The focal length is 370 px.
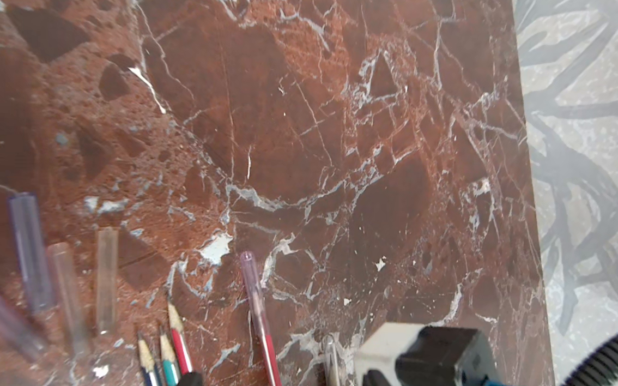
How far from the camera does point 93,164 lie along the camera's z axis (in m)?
0.168

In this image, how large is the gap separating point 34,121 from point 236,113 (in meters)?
0.108

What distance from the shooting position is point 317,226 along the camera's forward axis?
0.269m

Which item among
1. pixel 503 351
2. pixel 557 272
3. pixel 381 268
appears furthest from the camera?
pixel 557 272

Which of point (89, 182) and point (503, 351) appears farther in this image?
point (503, 351)

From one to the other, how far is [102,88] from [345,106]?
0.607 ft

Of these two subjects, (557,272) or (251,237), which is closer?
(251,237)

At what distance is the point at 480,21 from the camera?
1.701 feet

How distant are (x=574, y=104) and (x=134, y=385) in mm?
720

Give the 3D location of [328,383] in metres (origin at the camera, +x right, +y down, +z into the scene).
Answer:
(0.012, 0.124, 0.263)

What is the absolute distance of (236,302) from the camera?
8.55 inches

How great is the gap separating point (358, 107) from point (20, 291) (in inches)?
10.14

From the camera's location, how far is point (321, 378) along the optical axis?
0.259 meters

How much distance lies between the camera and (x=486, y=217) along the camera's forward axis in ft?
1.551

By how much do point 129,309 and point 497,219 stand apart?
459 millimetres

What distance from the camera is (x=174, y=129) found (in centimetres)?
19.8

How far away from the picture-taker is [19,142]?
0.149 m

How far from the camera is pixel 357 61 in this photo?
319 mm

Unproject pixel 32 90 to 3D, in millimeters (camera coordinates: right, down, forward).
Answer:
(-124, -43, 153)

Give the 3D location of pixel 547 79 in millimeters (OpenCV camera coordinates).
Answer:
(402, -182, 652)

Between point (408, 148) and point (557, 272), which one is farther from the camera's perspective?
point (557, 272)

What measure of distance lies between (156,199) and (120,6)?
0.097m

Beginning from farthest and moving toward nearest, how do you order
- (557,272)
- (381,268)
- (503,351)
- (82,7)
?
(557,272) → (503,351) → (381,268) → (82,7)
